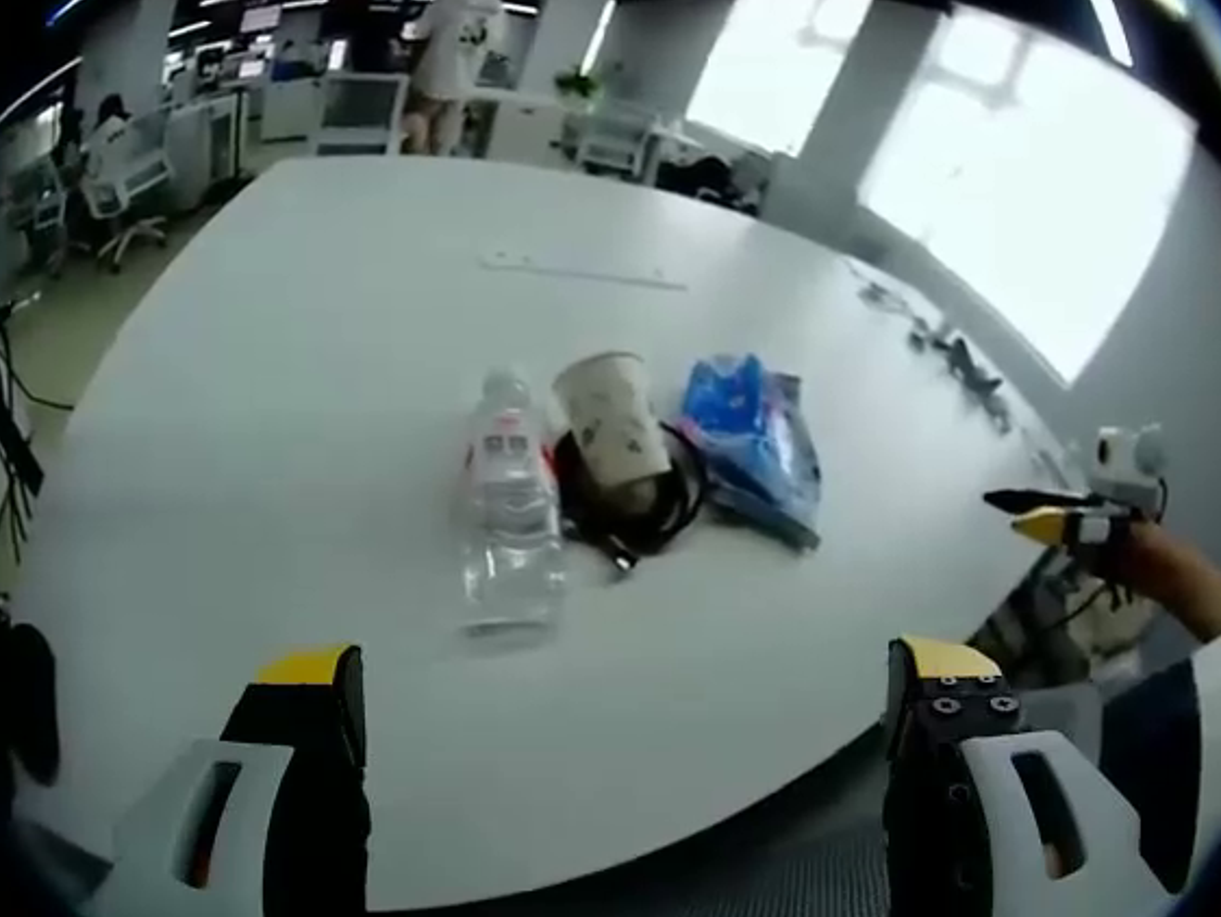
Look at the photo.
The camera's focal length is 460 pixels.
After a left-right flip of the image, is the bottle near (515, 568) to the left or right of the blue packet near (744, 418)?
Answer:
right
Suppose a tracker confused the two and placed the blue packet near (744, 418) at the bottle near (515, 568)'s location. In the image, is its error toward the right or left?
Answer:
left
